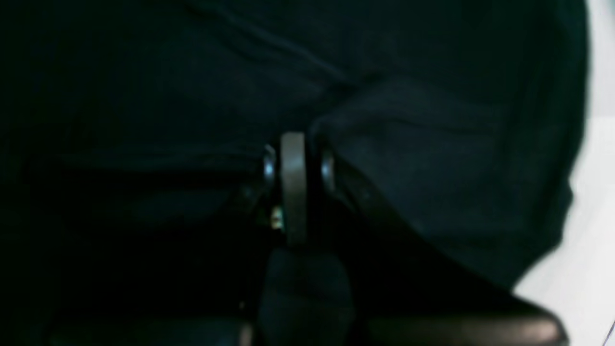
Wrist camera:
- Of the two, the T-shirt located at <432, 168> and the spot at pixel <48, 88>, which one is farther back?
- the T-shirt located at <432, 168>
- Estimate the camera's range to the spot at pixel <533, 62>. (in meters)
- ~0.171 meters
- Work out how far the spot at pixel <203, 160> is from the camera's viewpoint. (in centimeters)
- ~12.0 centimeters
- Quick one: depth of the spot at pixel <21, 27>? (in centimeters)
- ~9.1 centimeters
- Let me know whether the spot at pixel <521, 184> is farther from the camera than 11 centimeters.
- yes
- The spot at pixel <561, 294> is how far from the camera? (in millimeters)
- ~217 millimeters
